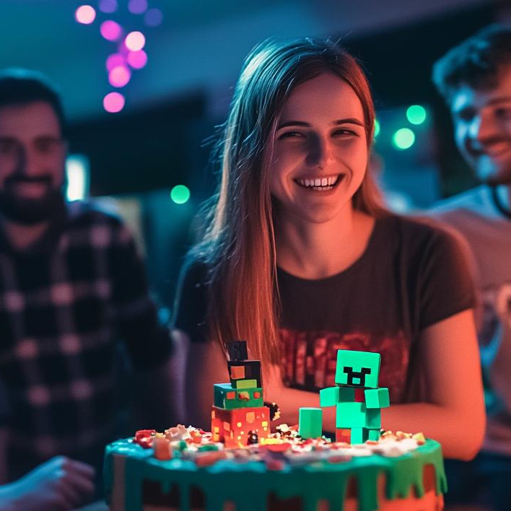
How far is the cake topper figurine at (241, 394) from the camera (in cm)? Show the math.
Opposite edges: (241, 341), (241, 448)
Physical size ≈ 16.1 cm
Apparent size = 448 − 341 = 107 px
Focal length ≈ 680 px
Distance from the camera = focal length × physical size / apparent size = 680 × 16.1 / 107 = 102.3 cm
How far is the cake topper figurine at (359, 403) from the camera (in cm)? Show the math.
Opposite edges: (354, 350), (354, 444)
Physical size ≈ 14.1 cm
Apparent size = 444 − 350 = 94 px
Distance from the camera = focal length × physical size / apparent size = 680 × 14.1 / 94 = 102.0 cm
